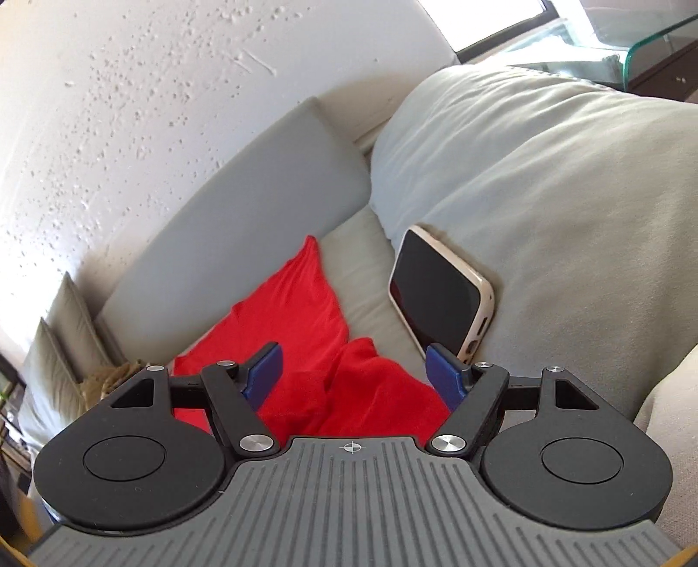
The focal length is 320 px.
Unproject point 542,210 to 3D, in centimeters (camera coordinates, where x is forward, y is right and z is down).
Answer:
(17.9, 11.7, -4.1)

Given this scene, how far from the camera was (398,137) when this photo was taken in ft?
1.590

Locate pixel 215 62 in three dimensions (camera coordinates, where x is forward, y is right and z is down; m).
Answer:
(0.582, -0.327, -0.495)

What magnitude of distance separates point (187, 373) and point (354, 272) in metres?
0.384

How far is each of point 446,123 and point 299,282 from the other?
308 mm

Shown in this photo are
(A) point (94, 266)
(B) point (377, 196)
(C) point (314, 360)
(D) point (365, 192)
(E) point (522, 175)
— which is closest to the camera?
(E) point (522, 175)

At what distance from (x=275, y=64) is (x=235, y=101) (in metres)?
0.125

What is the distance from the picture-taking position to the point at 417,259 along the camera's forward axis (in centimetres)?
29.4

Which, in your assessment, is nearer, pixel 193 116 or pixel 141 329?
pixel 193 116

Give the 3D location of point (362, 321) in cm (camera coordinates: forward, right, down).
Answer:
(33.8, 0.6, 4.7)

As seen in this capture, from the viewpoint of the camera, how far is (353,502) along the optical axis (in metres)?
0.043

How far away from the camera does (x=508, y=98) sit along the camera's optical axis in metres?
0.274

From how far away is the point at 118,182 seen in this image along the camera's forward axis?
68.5 cm

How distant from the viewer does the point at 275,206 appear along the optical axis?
613mm

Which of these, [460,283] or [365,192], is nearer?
[460,283]

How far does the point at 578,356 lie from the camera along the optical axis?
127 mm

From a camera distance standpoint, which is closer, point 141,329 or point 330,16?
point 330,16

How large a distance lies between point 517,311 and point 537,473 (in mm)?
143

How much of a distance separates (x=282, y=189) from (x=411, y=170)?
12.14 inches

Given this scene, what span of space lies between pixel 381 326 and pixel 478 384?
0.235 metres

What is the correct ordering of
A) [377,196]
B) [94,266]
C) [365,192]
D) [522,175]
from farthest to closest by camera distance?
[94,266], [365,192], [377,196], [522,175]

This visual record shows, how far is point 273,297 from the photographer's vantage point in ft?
1.708

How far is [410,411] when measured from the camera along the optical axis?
7.22 inches
